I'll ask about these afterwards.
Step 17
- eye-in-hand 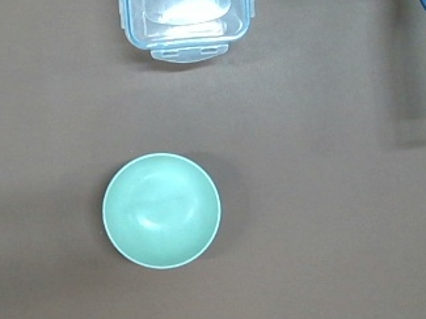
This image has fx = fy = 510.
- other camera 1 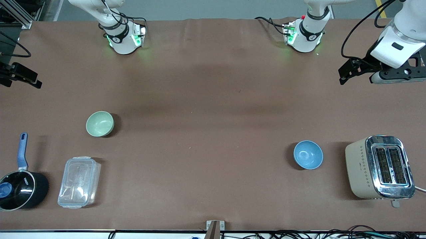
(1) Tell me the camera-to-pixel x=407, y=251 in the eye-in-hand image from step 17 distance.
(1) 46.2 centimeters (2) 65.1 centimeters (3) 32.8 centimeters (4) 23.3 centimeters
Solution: 2
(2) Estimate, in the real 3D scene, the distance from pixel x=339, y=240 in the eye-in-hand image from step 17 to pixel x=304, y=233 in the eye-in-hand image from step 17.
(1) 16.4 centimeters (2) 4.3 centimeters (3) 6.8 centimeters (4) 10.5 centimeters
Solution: 2
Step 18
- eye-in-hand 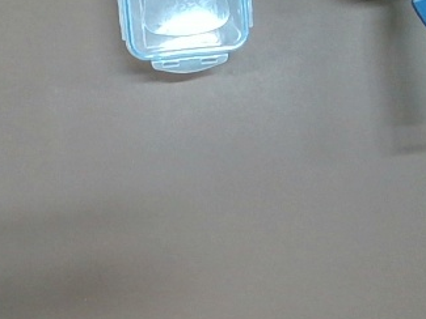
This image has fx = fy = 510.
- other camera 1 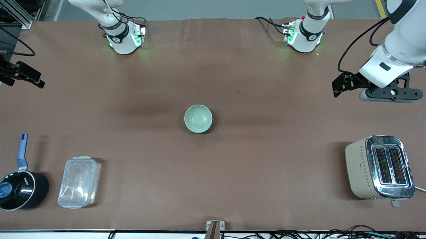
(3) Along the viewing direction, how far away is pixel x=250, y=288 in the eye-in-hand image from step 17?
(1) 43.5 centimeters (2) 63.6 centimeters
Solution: 2
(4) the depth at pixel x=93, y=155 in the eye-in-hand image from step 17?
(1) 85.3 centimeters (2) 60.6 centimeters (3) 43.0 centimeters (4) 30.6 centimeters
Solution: 2
